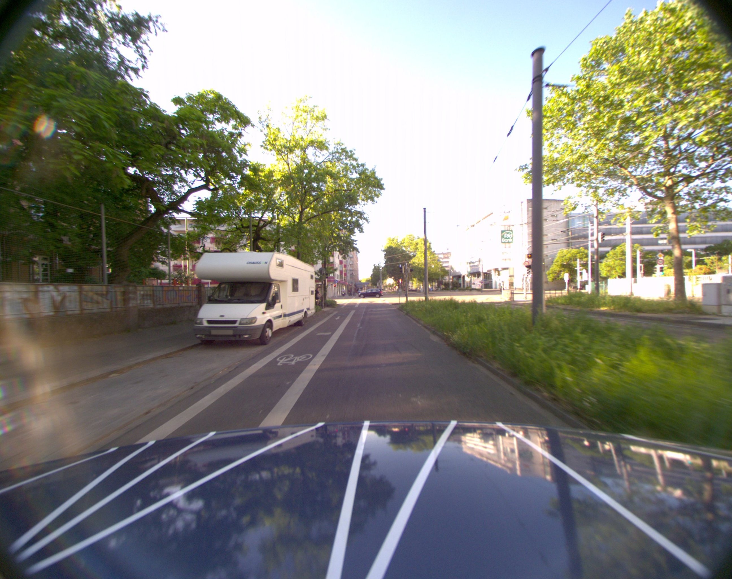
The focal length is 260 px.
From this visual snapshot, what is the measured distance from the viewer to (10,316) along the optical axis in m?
6.31

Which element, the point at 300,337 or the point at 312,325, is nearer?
the point at 300,337

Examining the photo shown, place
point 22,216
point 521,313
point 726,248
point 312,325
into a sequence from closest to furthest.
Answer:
point 521,313, point 22,216, point 312,325, point 726,248

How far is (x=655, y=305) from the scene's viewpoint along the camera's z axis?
38.5 feet

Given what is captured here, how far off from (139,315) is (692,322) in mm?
20332

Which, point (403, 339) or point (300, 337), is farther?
point (300, 337)

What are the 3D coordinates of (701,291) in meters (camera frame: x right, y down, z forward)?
(13.36, -0.04, 10.26)

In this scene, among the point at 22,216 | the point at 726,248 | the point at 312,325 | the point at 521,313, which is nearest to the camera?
the point at 521,313

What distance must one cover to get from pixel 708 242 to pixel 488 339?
11218cm

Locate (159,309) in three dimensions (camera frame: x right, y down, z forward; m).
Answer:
(-8.72, 0.71, 10.79)

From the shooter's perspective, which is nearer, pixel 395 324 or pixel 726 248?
pixel 395 324

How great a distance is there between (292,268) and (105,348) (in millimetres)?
5856

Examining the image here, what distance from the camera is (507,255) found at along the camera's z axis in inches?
2961

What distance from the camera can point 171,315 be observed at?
36.9 ft

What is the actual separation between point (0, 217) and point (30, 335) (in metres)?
3.08

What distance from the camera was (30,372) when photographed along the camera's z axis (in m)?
5.36

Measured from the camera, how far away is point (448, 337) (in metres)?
6.81

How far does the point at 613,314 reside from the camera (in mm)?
12219

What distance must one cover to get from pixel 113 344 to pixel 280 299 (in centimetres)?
511

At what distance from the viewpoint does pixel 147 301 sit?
10.2 m

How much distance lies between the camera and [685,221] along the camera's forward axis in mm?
13607

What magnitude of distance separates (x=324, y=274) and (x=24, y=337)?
16169 mm

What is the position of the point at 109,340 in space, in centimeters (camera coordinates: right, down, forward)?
(-849, 158, 846)
